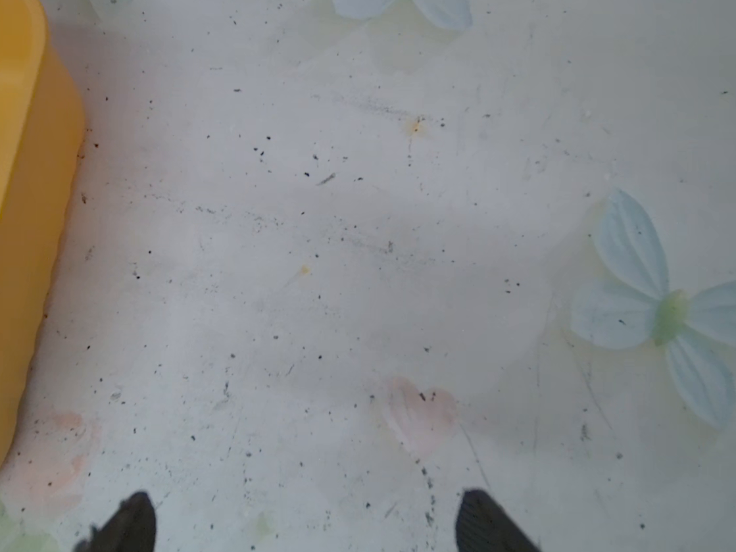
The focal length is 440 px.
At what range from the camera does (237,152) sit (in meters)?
0.236

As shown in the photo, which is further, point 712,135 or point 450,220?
point 712,135

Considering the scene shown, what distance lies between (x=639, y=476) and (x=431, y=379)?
10.1cm

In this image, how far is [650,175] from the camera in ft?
0.874

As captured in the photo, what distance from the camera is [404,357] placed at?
0.731 feet

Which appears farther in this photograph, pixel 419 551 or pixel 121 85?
pixel 121 85

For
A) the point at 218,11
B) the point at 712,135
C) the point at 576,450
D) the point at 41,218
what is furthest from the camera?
the point at 712,135

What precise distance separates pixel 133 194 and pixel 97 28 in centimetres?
10.8

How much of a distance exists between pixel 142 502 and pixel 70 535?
14.7cm

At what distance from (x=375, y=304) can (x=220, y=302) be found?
0.257 ft

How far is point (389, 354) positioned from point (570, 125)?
6.43 inches

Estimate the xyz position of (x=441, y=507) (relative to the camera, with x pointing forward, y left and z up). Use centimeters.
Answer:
(21.0, -3.1, -9.7)

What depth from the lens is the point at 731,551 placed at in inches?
8.81

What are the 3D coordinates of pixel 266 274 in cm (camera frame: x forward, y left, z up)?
(22.2, 5.3, 0.1)

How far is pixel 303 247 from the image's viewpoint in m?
0.229

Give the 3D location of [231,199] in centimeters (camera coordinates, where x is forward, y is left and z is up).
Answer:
(22.9, 7.5, 3.8)

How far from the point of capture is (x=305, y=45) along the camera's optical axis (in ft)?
0.850

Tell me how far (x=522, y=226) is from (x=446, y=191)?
4.3 cm

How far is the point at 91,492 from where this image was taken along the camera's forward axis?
18.8 cm

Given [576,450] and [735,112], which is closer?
[576,450]

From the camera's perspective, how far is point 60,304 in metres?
0.203

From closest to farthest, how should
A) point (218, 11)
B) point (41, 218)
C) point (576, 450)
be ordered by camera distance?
point (41, 218)
point (576, 450)
point (218, 11)

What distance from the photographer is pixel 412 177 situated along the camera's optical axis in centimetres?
24.7
